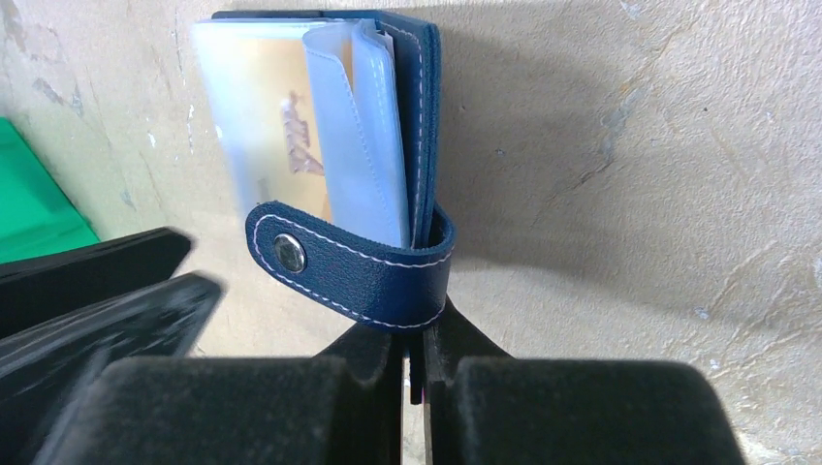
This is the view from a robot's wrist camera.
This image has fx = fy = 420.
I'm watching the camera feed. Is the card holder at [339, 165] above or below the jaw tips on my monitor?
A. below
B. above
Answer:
B. above
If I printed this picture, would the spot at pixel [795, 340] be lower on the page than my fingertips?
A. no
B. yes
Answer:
B. yes
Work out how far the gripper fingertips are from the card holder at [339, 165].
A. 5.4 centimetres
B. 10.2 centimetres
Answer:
A. 5.4 centimetres
